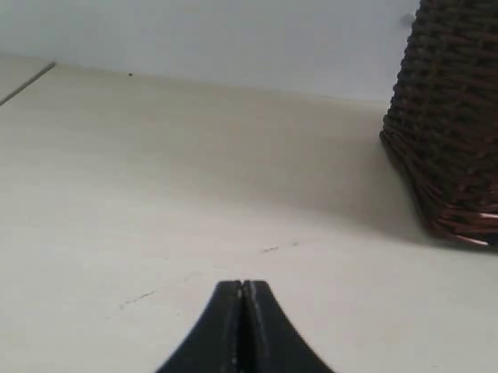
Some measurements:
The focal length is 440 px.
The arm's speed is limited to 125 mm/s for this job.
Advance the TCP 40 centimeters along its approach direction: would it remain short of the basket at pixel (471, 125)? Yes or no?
no
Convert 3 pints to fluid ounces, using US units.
48 US fluid ounces
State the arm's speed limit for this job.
The arm's speed limit is 125 mm/s.
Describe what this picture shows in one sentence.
A dark brown woven object, probably a basket, sits at the right edge of a mostly bare, pale surface with a few dark marks, and a dark pointed gripper shows at the bottom.
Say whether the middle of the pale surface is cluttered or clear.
It is clear, apart from a few small marks.
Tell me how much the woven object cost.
I can't tell its price from the photo.
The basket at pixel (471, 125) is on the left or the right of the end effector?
right
